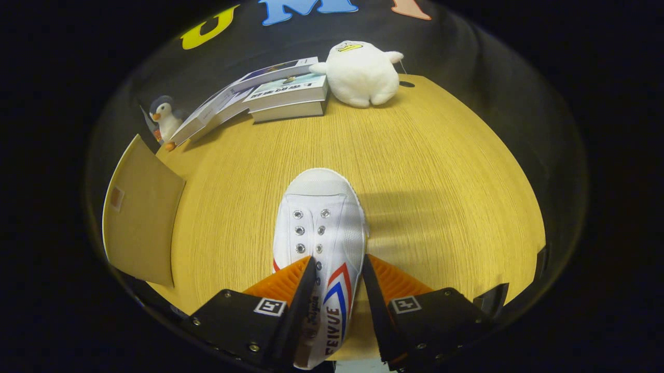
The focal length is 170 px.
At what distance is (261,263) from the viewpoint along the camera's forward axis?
0.17m

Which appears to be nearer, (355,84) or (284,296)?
(284,296)

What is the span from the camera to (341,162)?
231mm

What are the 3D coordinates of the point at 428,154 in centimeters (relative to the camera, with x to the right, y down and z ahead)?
(13.5, -6.5, 21.8)

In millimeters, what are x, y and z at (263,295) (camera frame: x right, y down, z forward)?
(-45, 71, 78)

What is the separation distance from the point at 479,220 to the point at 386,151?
0.565 feet

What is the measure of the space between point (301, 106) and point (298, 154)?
0.13 m

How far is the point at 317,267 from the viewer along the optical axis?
0.431ft

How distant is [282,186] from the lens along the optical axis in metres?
0.23

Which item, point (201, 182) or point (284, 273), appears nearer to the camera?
point (284, 273)

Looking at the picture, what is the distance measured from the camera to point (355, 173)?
21.9cm

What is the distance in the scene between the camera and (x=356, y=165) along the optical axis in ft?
0.74

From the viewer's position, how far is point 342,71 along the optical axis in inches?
9.39

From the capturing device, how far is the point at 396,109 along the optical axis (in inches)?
11.41

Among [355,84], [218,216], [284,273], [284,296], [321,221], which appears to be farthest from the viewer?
[355,84]

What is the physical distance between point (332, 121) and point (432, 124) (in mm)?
188

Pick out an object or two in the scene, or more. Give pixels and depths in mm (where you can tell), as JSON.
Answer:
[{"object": "white canvas shoe", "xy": [321, 217], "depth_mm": 149}, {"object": "wooden table", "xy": [441, 155], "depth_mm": 216}, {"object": "small penguin toy", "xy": [165, 117]}, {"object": "storage box", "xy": [140, 212]}, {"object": "white plush duck", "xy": [363, 72], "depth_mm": 227}]

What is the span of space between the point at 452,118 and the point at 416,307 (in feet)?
1.23
